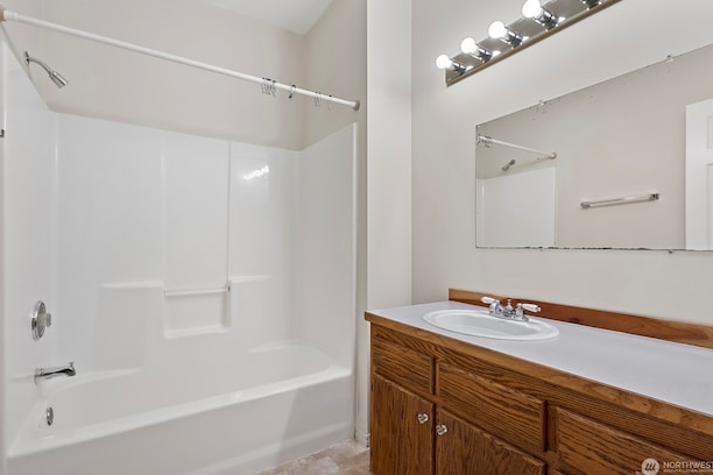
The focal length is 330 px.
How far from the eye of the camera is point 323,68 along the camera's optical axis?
250 cm

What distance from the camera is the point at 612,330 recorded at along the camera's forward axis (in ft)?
3.91

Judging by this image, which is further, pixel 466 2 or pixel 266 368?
pixel 266 368

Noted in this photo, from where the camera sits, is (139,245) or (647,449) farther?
(139,245)

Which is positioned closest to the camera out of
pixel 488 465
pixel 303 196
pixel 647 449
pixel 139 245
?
pixel 647 449

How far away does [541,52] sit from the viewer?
1.45m

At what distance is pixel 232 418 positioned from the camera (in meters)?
1.59

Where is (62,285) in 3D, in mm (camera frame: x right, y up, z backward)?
(-1689, -278, -1898)

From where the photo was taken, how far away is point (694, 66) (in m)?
1.05

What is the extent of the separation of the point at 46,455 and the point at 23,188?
110cm

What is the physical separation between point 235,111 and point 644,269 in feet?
8.54

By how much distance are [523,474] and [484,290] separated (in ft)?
2.87

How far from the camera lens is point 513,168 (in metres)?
1.57

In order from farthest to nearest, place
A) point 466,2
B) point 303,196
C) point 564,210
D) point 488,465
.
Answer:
1. point 303,196
2. point 466,2
3. point 564,210
4. point 488,465

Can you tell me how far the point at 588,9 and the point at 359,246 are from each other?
1466 mm

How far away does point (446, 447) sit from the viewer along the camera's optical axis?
1.15m

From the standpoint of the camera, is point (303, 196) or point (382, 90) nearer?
point (382, 90)

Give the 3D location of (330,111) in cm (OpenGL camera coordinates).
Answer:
(-19, 89, -235)

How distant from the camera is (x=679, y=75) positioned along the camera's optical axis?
3.53 feet

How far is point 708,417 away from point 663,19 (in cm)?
123

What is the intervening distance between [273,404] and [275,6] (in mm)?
2695

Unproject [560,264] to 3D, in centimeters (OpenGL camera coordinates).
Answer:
(84, -11, -137)

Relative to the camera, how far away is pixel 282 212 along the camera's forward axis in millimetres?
2630
